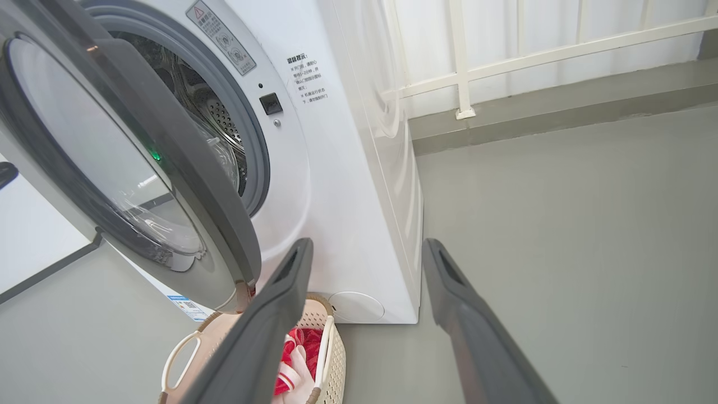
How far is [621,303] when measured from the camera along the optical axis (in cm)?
44.3

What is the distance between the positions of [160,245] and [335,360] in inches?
13.81

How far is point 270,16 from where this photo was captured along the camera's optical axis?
0.26 meters

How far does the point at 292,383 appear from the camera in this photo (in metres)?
0.41

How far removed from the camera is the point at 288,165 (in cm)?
37.4

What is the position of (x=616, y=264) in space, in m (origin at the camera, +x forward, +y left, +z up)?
(0.499, -0.483, -0.116)

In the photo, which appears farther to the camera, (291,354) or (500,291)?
(500,291)

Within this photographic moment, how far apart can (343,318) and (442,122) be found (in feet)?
2.91

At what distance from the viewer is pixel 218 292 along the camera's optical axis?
328mm

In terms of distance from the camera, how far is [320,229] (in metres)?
0.41

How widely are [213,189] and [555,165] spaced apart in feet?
2.99

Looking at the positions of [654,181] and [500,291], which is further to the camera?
[654,181]

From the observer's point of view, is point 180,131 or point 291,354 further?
point 291,354

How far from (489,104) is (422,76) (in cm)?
30.5

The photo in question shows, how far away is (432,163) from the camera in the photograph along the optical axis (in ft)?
3.35

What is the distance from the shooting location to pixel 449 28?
3.280 feet

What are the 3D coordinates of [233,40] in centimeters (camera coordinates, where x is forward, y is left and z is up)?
(29.1, 13.6, 17.5)

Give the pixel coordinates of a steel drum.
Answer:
(213, 112)
